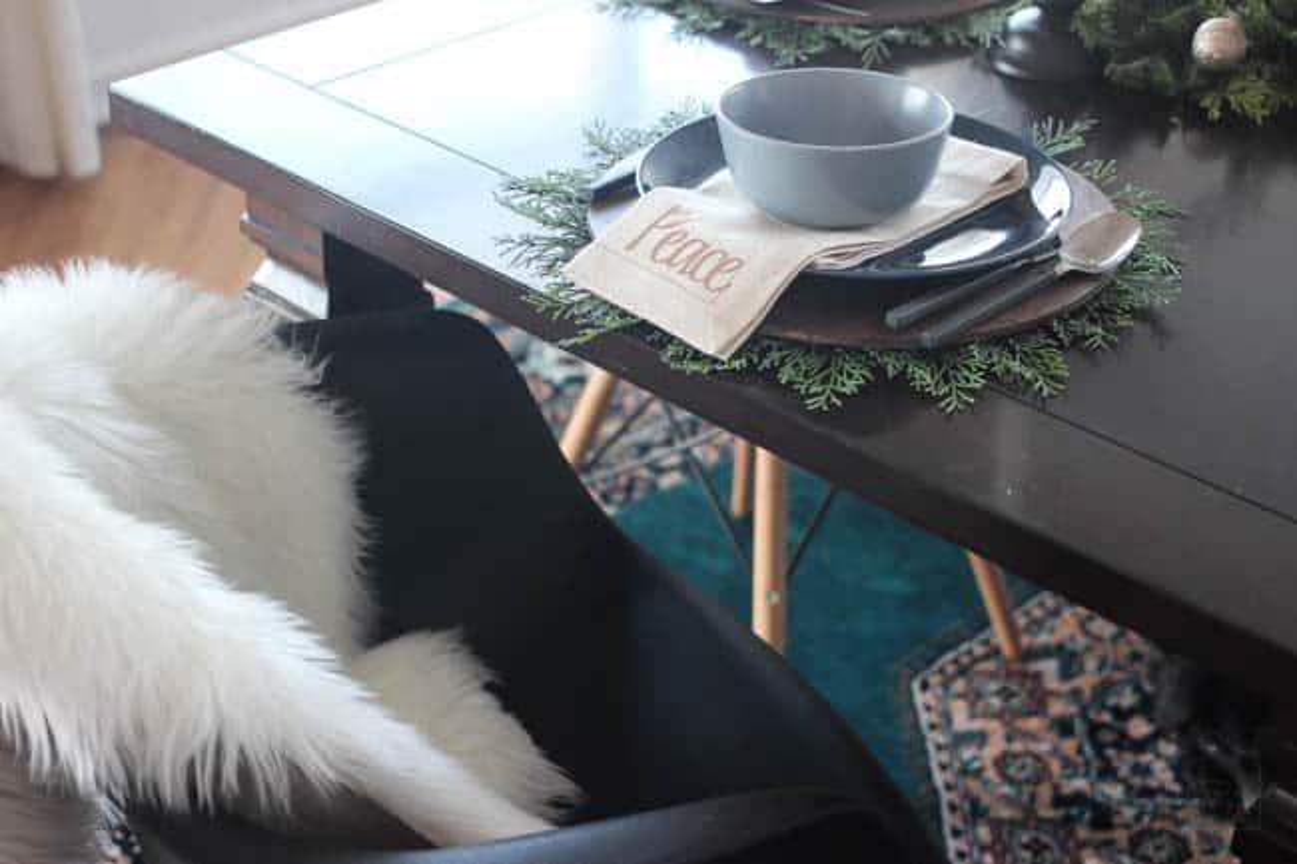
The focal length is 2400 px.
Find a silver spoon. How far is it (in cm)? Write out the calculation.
Pixel: (1072, 256)
Opposite edges: (920, 344), (1138, 222)
Size in the image = sqrt((1138 - 920)**2 + (344 - 222)**2) = 250 px
True size ~ 15.9 cm
Distance from the camera = focal length * true size / size in the image = 2400 * 15.9 / 250 = 152.6 cm
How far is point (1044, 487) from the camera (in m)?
1.380
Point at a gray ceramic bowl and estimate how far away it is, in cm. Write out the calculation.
Pixel: (833, 144)
Opposite edges: (721, 142), (944, 144)
Size in the image = sqrt((944 - 721)**2 + (144 - 142)**2) = 223 px
True size ~ 14.3 cm
Distance from the camera = focal length * true size / size in the image = 2400 * 14.3 / 223 = 153.9 cm
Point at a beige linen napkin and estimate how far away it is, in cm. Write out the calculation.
Pixel: (753, 250)
Opposite edges: (573, 282), (1024, 182)
Size in the image = sqrt((1024 - 573)**2 + (282 - 182)**2) = 462 px
True size ~ 29.4 cm
Distance from the camera = focal length * true size / size in the image = 2400 * 29.4 / 462 = 152.7 cm
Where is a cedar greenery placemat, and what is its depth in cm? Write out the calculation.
Pixel: (851, 364)
Opposite edges: (515, 262), (1174, 298)
Size in the image = sqrt((1174 - 515)**2 + (298 - 262)**2) = 660 px
True size ~ 41.4 cm
Distance from the camera = focal length * true size / size in the image = 2400 * 41.4 / 660 = 150.5 cm
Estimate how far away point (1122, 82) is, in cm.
184.3
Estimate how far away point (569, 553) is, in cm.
171.8
